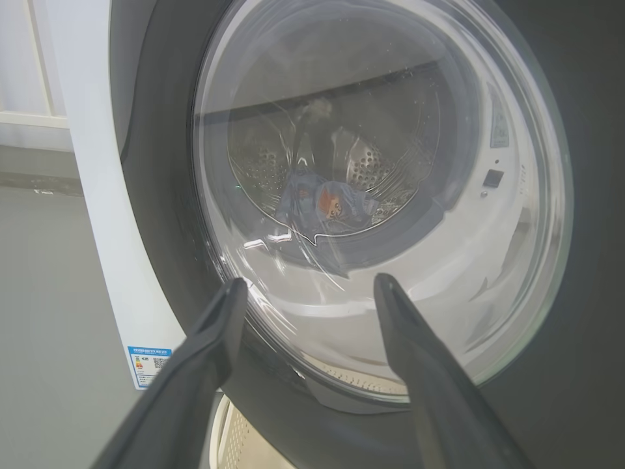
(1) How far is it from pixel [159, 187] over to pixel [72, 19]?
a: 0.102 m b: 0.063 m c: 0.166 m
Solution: c
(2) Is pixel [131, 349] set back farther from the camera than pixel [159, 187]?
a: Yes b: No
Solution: a
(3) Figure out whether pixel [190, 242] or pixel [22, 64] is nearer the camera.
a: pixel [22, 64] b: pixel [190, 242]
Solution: b
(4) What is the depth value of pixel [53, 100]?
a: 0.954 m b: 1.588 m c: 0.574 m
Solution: a
